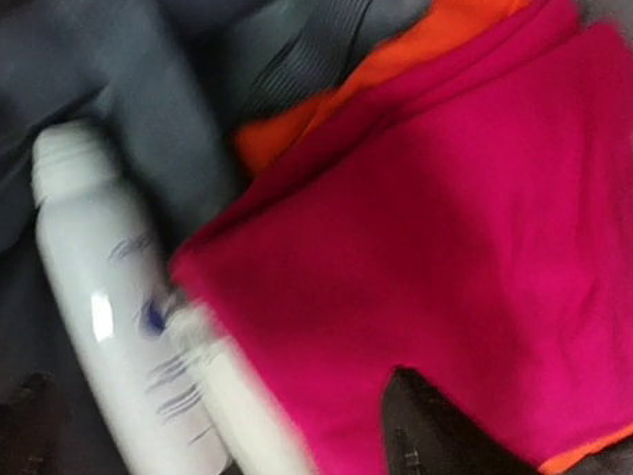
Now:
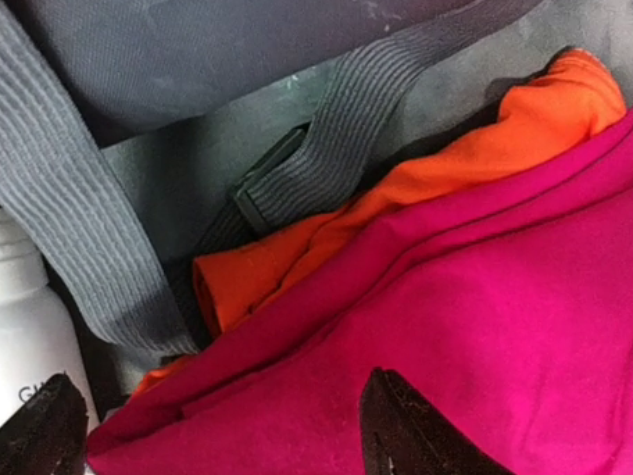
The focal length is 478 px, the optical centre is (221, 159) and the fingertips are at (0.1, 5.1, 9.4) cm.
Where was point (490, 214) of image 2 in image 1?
[439, 83]
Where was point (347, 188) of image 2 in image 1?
[334, 75]
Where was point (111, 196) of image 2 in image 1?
[181, 75]
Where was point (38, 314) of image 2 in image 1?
[118, 194]
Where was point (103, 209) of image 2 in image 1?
[176, 84]
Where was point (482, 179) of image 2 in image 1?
[428, 58]
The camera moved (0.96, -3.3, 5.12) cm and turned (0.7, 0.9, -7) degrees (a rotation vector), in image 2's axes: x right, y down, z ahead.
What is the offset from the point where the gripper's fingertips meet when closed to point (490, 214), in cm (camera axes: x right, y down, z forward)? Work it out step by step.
In image 1: (439, 83)
Lens distortion: too large to triangulate
Depth by eye: about 11.6 cm
Right of the camera: about 7.3 cm
Down from the camera: about 1.5 cm
Offset = (right, down, depth) - fingertips = (7.3, 1.5, 11.6) - (0.1, 5.1, 9.4) = (7.2, -3.6, 2.2) cm
Is that point where the fingertips would close? no
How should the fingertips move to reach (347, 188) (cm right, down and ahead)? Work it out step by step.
In image 1: (334, 75)
Lens distortion: small
Corrected for the turn = (334, 75) rotated by (-0.7, -0.9, 7) degrees = (335, 95)
Parallax in y = 95 - 188 = -93 px
Pixels from centre = 95 - 159 = -64 px
Depth = (focal length * move down - pixels from centre * move ahead) / parallax = (478 * (-3.3) - (-64) * 5.12) / (-93) = (-1577.4 - (-327.68)) / (-93) = -1249.72 / (-93) = 13.4 cm
Right of the camera = (x - centre x) * depth / focal length = (347 - 221) * 13.4 / 478 = 3.5 cm
Down from the camera = (y - centre y) * depth / focal length = (188 - 159) * 13.4 / 478 = 0.8 cm
Offset = (right, down, depth) - fingertips = (3.5, 0.8, 13.4) - (0.1, 5.1, 9.4) = (3.4, -4.3, 4.0) cm
Is that point where the fingertips would close? no
